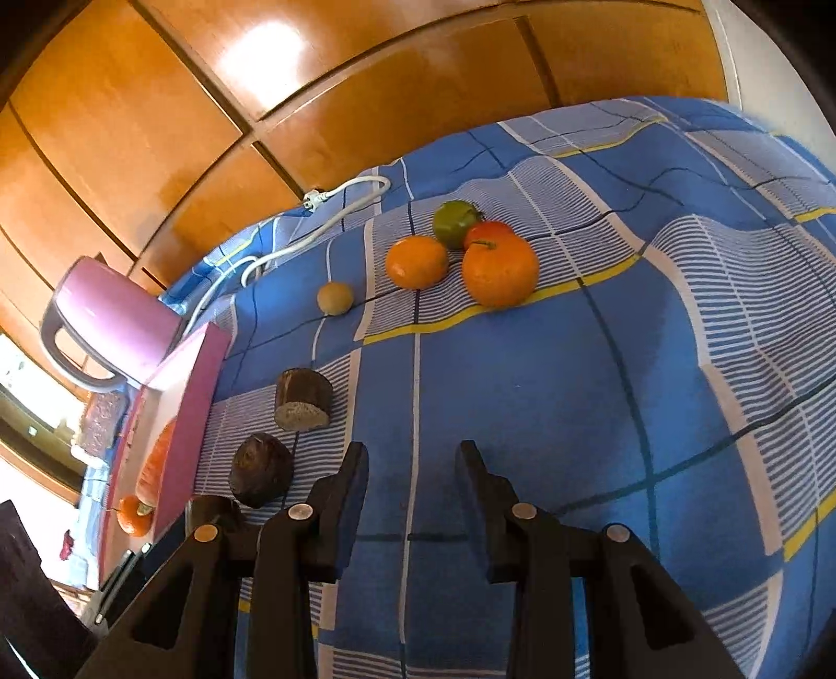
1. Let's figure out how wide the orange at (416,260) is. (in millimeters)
40 mm
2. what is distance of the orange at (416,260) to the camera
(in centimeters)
18 cm
